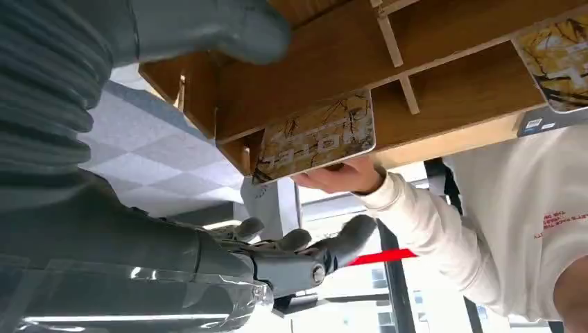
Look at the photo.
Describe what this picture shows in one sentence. A dark robotic hand reaches toward a divided wooden holder while a person in a white sweatshirt holds a patterned card-like item at one of its slots.
Estimate the true distance between point column 358, row 311 and the spot at column 558, row 58. A rough figure will do. 395 centimetres.
Find the real distance, not the image one, between point column 559, row 141 and point column 507, row 167. A rough figure will do. 13 centimetres.
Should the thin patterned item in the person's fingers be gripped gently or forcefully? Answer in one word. Gently
From the camera's point of view, is the spot at column 558, row 58 more than 6.6 centimetres away? Yes.
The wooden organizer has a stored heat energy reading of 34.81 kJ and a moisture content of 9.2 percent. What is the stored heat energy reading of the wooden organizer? 34.81 kJ
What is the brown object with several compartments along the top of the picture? A wooden rack or organizer
What distance separates the spot at column 333, row 56 from point column 170, row 150? A rough figure will do. 222 centimetres.
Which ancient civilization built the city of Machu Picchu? The Inca
